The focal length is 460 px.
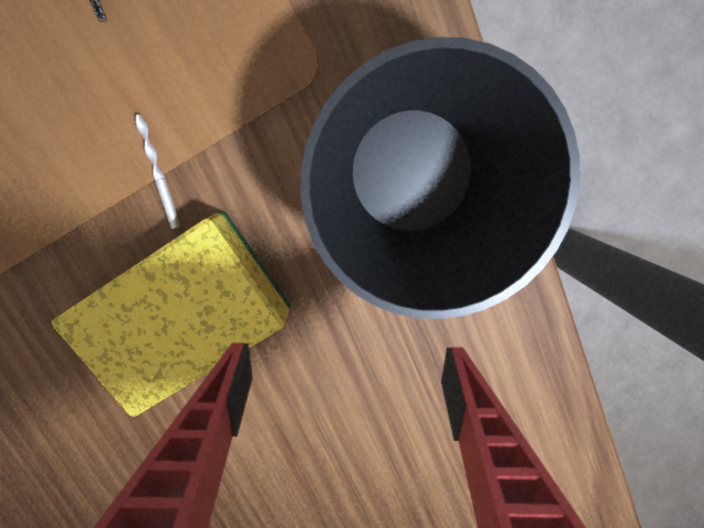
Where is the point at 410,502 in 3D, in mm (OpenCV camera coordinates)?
(36, 144, 279)

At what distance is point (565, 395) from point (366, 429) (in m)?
0.114

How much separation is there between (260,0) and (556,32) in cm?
98.3

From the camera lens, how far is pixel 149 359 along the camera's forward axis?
22.5cm

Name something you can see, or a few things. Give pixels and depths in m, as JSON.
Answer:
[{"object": "cup", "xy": [440, 177], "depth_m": 0.224}, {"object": "sponge", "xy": [175, 315], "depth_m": 0.218}]

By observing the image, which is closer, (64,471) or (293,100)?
(293,100)

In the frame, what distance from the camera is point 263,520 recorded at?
0.929 ft

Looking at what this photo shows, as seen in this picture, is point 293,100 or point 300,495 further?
point 300,495

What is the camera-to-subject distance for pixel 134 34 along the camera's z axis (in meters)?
0.210

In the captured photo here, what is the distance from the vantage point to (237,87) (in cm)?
21.5

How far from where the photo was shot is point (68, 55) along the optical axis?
0.696 ft

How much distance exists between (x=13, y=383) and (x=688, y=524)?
1.697m

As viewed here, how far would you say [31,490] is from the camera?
279mm

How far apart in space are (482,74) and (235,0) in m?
0.122

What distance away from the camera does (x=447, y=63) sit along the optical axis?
0.151 metres

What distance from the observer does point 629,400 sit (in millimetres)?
1209

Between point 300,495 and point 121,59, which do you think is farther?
point 300,495

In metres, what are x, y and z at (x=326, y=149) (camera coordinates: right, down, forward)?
(-0.009, -0.040, 0.161)
